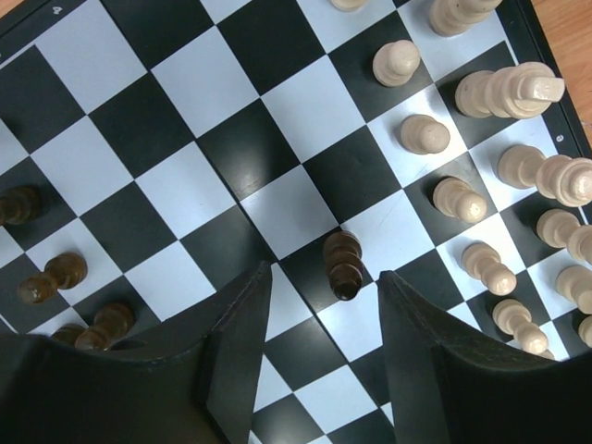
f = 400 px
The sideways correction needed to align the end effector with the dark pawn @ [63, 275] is 111 millimeters to the left.
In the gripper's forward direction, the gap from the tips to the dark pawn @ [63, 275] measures 8 millimeters.
